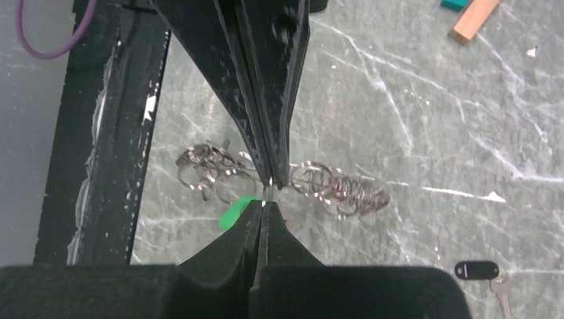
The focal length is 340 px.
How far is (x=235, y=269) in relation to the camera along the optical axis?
0.236ft

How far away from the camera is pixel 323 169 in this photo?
407 mm

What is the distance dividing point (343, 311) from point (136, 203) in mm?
426

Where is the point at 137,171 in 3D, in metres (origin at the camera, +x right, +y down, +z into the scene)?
(-0.178, 0.015, 0.412)

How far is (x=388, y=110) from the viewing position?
1.339 feet

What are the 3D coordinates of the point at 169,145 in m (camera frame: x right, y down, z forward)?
(-0.138, -0.017, 0.413)

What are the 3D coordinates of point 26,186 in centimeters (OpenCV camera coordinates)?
(-31.9, 3.4, 41.1)

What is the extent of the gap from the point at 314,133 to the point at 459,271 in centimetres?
23.5

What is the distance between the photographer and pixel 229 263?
0.08 m

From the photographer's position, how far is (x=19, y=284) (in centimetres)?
3.1

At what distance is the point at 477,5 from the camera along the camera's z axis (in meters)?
0.40

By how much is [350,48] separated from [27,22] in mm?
404

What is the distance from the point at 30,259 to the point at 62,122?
175 mm

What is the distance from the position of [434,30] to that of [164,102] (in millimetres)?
338

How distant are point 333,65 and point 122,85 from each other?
0.26 m

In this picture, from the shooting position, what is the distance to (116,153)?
412 mm

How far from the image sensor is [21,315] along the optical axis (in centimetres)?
3.0

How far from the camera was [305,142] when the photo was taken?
409mm
